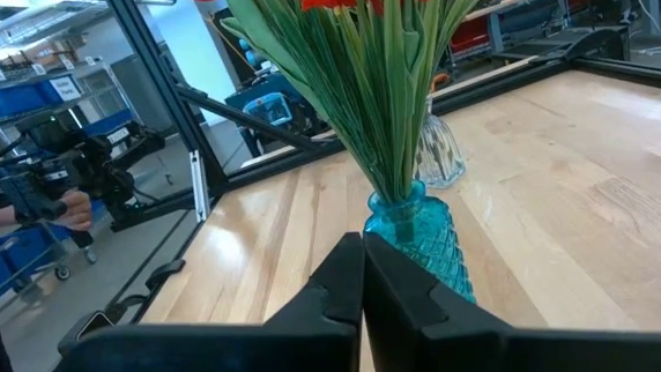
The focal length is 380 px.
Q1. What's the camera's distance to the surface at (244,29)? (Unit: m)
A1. 0.196

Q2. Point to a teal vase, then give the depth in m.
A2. (417,239), 0.211 meters

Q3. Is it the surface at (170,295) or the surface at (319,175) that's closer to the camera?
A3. surface at (170,295)

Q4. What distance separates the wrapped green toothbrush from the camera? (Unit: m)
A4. Wrapped green toothbrush not found.

